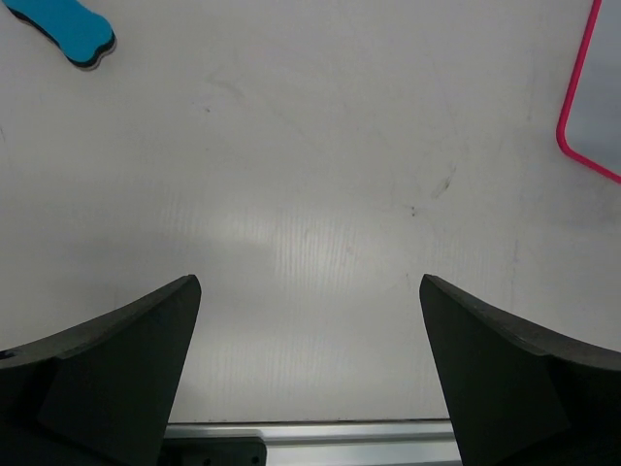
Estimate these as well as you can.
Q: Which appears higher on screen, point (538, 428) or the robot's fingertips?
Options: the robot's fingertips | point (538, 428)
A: the robot's fingertips
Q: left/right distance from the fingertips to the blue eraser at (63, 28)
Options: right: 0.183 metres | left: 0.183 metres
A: left: 0.183 metres
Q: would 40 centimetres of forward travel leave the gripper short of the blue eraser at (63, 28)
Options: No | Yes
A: No
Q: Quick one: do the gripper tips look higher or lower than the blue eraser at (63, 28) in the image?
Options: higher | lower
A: lower
